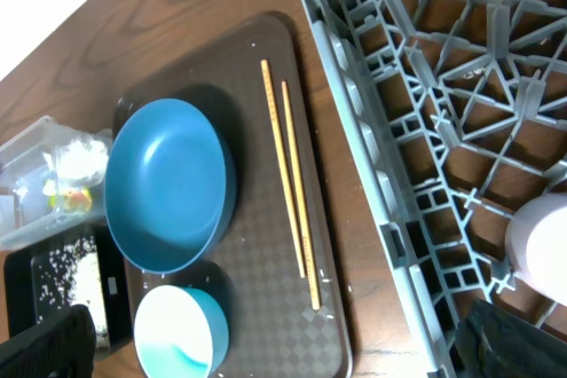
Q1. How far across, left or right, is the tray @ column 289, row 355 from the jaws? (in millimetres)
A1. right by 17 millimetres

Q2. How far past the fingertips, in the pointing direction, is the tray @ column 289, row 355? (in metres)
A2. roughly 0.21 metres

